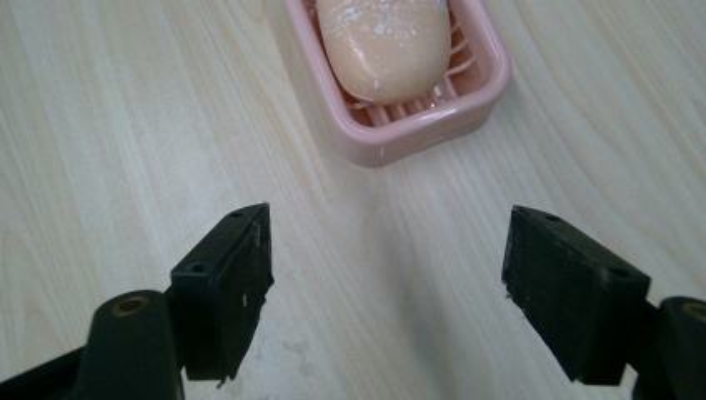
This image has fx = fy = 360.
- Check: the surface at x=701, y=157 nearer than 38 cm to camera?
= yes
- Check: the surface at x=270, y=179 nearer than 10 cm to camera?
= no
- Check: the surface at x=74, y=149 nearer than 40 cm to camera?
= yes
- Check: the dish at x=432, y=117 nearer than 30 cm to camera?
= yes
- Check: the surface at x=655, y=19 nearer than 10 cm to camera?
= no
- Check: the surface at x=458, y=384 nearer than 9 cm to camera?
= no
